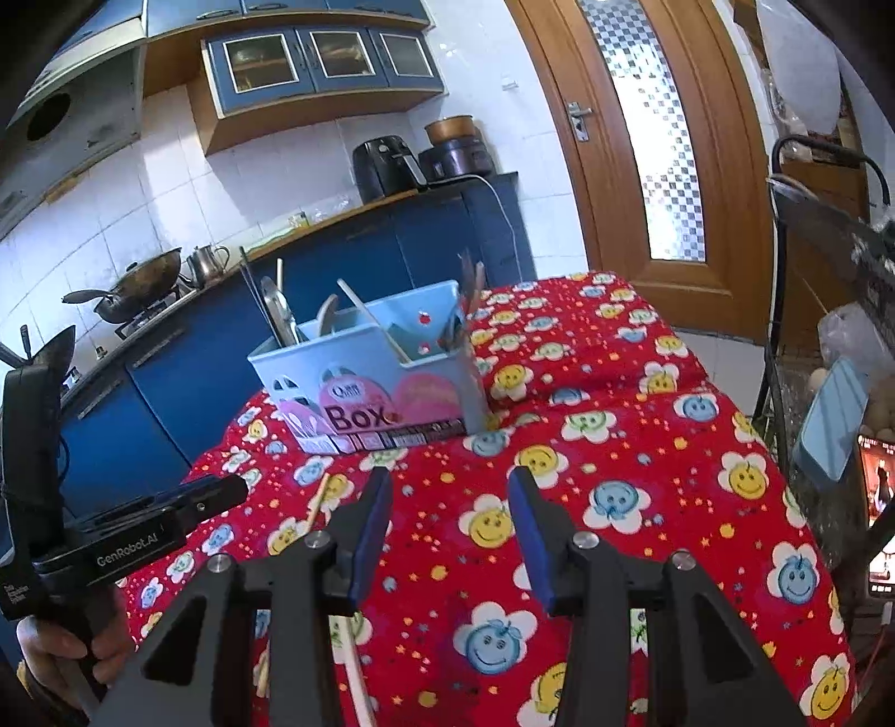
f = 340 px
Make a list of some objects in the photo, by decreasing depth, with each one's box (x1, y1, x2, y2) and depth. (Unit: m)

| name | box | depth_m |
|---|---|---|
| black rice cooker | [419, 136, 496, 182] | 1.232 |
| brown pot | [425, 115, 478, 146] | 1.168 |
| black air fryer | [352, 135, 427, 204] | 1.091 |
| silver metal kettle | [181, 245, 230, 290] | 0.890 |
| light blue plastic box | [248, 281, 488, 454] | 0.257 |

